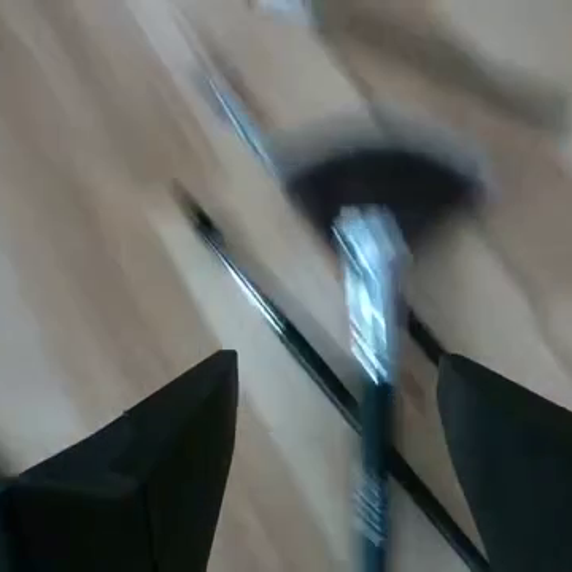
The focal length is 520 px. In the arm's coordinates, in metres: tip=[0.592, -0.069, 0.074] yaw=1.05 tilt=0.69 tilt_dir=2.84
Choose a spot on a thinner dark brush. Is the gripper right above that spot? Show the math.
Thinner dark brush: pixel (266, 310)
Where the gripper would land: (365, 406)
Gap right in the image ≈ -0.032 m
Gap up in the image ≈ 0.032 m
Image right, in the arm's axes = (cos(yaw), sin(yaw)) = (cos(1.05), sin(1.05)) = (0.498, 0.867)
Image up, in the arm's axes = (-sin(yaw), cos(yaw)) = (-0.867, 0.498)
Move = gap right × image right + gap up × image up = -0.032 × (0.498, 0.867) + 0.032 × (-0.867, 0.498) = (-0.044, -0.012) m
Goal = tip + move = (0.592, -0.069) + (-0.044, -0.012) = (0.548, -0.081) m
Length of the move = √((-0.044)² + (-0.012)²) = 0.046 m
Lined up (within 0.02 m)? 0.046 ≥ 0.02, so no
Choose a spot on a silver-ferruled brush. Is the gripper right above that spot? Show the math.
Silver-ferruled brush: pixel (366, 302)
Where the gripper would land: (365, 406)
Gap right in the image ≈ 0.002 m
Gap up in the image ≈ 0.033 m
Image right, in the arm's axes = (cos(yaw), sin(yaw)) = (cos(1.05), sin(1.05)) = (0.498, 0.867)
Image up, in the arm's axes = (-sin(yaw), cos(yaw)) = (-0.867, 0.498)
Move = gap right × image right + gap up × image up = 0.002 × (0.498, 0.867) + 0.033 × (-0.867, 0.498) = (-0.028, 0.018) m
Goal = tip + move = (0.592, -0.069) + (-0.028, 0.018) = (0.564, -0.051) m
Length of the move = √((-0.028)² + 0.018²) = 0.033 m
Lined up (within 0.02 m)? 0.033 ≥ 0.02, so no
